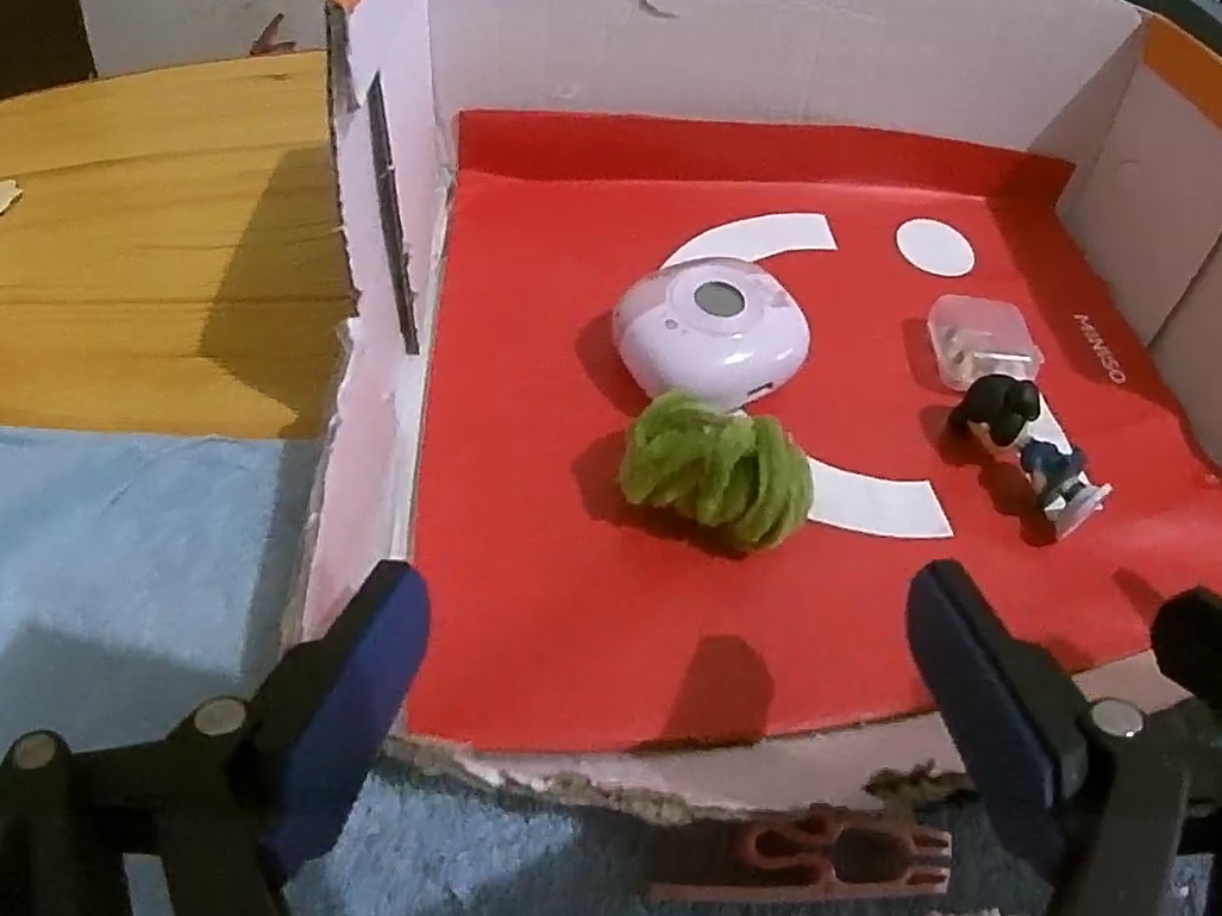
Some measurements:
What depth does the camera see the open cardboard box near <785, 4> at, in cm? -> 22.6 cm
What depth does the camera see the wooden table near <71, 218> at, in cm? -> 23.5 cm
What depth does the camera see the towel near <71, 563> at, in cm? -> 14.1 cm
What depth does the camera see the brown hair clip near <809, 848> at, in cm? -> 12.1 cm
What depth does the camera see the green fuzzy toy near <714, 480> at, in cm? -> 15.5 cm
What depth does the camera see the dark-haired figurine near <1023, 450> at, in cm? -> 18.6 cm
